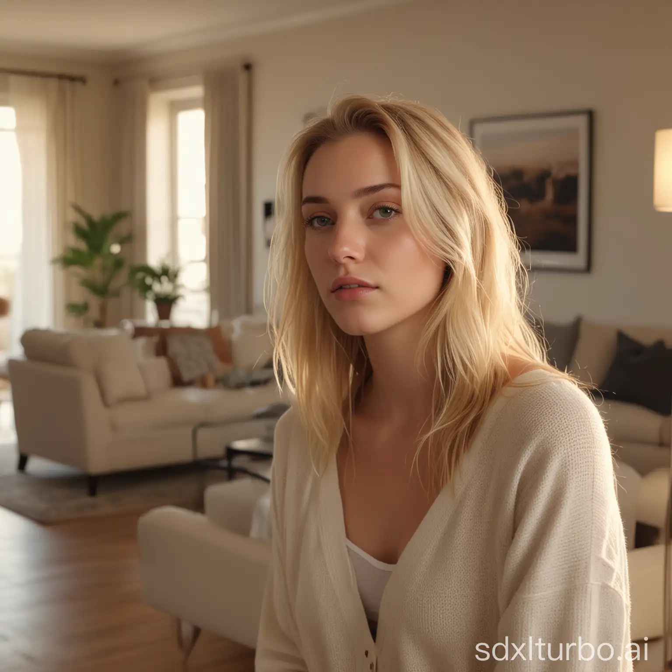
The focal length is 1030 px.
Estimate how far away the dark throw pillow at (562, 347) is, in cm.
610.2
